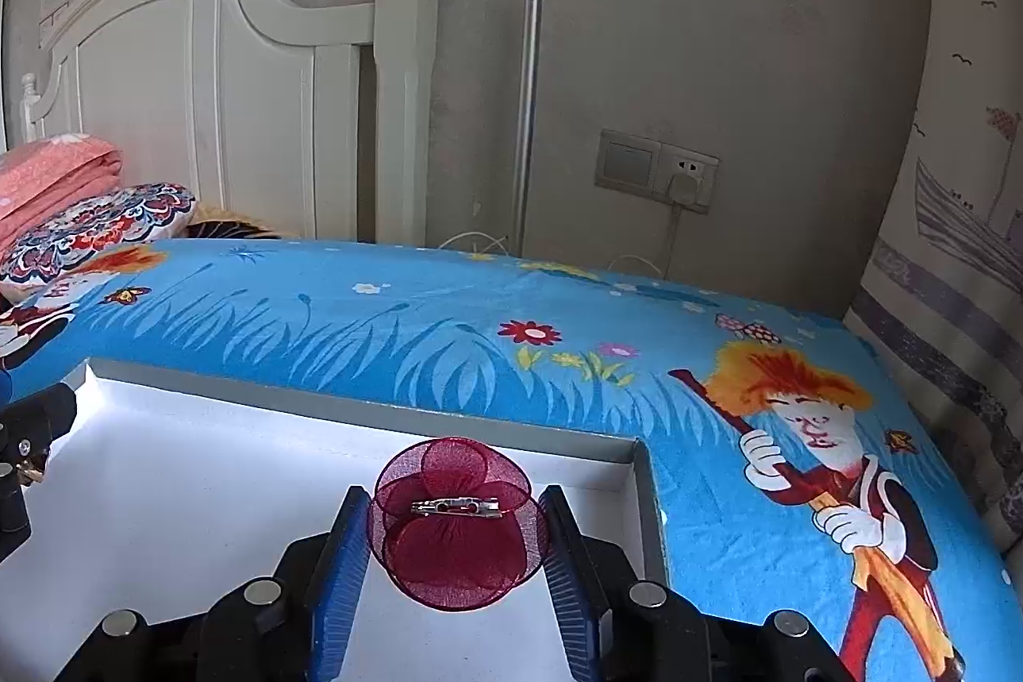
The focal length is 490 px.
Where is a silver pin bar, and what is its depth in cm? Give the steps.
Location: (454, 507)
Edges: (410, 505), (500, 508)
Size in pixels = √((500 - 410)² + (508 - 505)²) = 90 px
Real size ≈ 1.9 cm
Depth = focal length × real size / size in pixels = 490 × 1.9 / 90 = 10.3 cm
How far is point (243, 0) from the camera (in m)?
0.619
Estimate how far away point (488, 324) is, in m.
0.322
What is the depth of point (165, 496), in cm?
18.5
